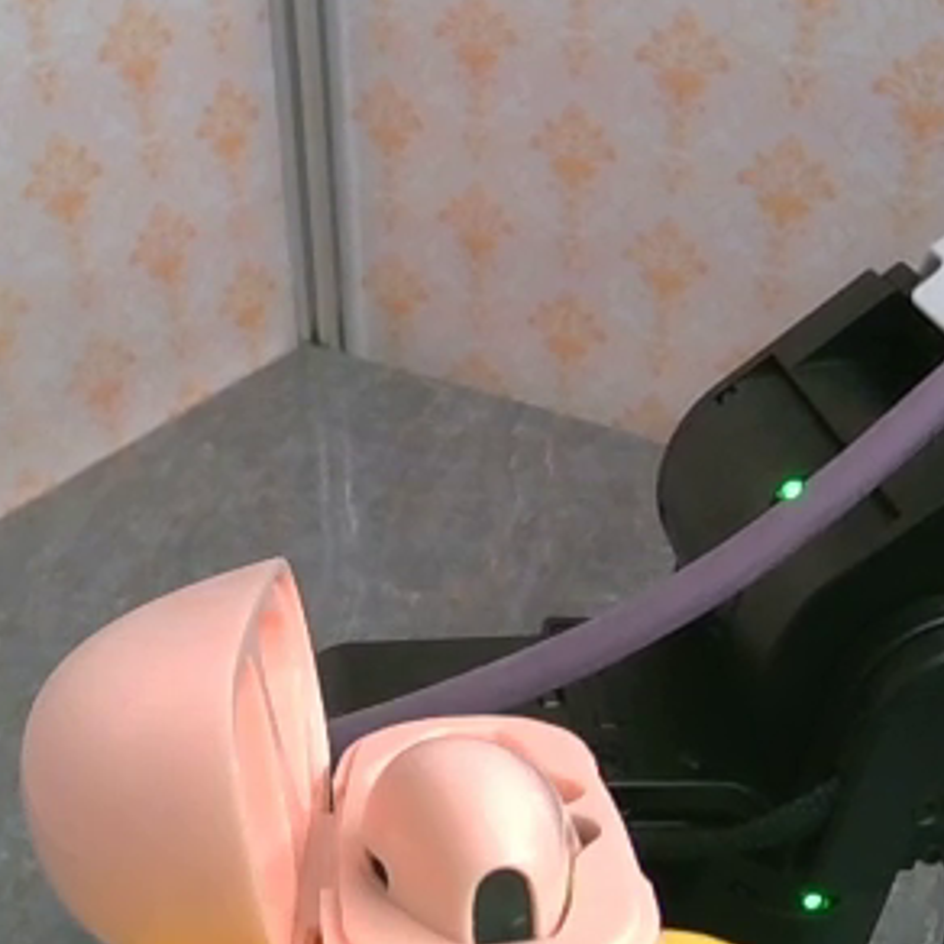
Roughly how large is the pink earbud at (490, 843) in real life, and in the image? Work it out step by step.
Real size: about 1.2 cm
Edge pixels: (364, 826), (572, 855)
Size in the image = sqrt((572 - 364)^2 + (855 - 826)^2) = 210 px
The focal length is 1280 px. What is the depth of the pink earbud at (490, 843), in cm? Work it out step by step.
Distance = focal length * real size / size in the image = 1280 * 1.2 / 210 = 7.3 cm
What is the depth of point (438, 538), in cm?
71.1
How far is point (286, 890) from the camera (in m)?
0.072
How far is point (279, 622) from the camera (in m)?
0.086
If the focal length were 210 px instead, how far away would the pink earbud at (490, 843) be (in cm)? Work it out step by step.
Distance = focal length * real size / size in the image = 210 * 1.2 / 210 = 1.2 cm
